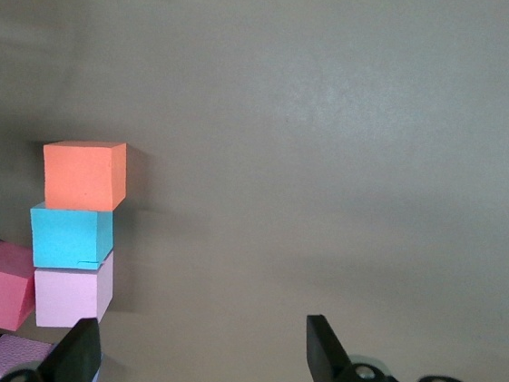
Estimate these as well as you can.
- To move the orange block at (84, 170) toward the middle of the image, do I slide it left or right?
= right
- Would the test x > width / 2 evaluate to true for the purple block at (71, 296)?
= no
